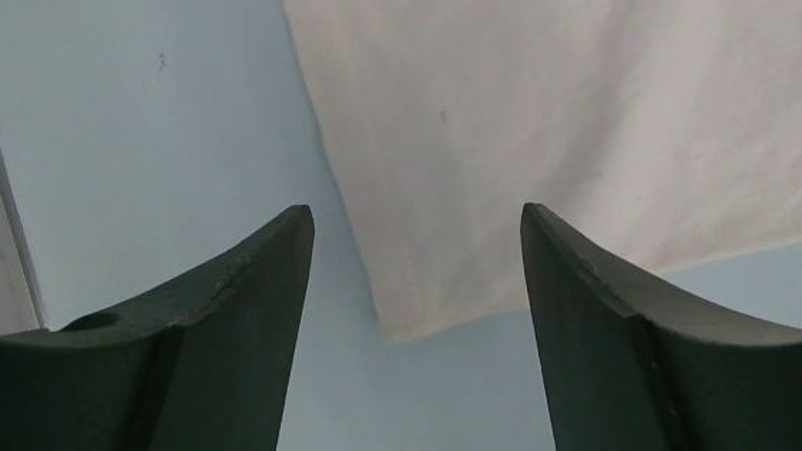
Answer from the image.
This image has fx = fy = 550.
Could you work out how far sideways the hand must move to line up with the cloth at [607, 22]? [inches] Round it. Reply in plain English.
Centering the tool tip on the cloth at [607, 22] calls for a sideways translation of 3 inches right.

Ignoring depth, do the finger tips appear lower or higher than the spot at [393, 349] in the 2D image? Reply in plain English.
The finger tips are higher in the 2D image.

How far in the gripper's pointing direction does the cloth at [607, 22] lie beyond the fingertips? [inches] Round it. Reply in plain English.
Projected onto the approach axis, the distance from the fingertips to the cloth at [607, 22] comes to 3 inches.

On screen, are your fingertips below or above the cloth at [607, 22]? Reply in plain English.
In the shot, the fingertips are below the cloth at [607, 22].

